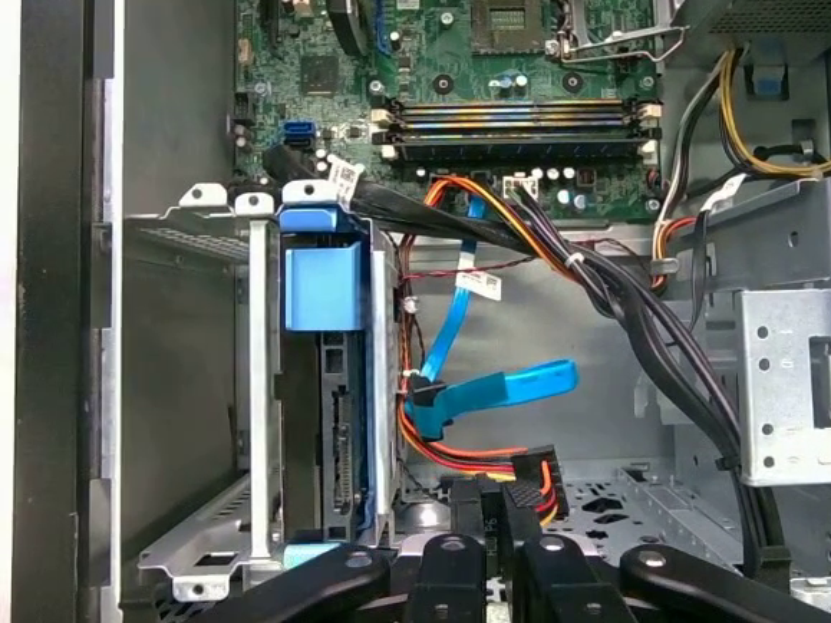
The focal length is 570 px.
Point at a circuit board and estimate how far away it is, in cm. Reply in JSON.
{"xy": [461, 16], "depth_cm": 33.1}
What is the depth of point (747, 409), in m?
0.177
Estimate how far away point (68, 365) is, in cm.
16.3
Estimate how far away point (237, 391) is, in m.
0.328
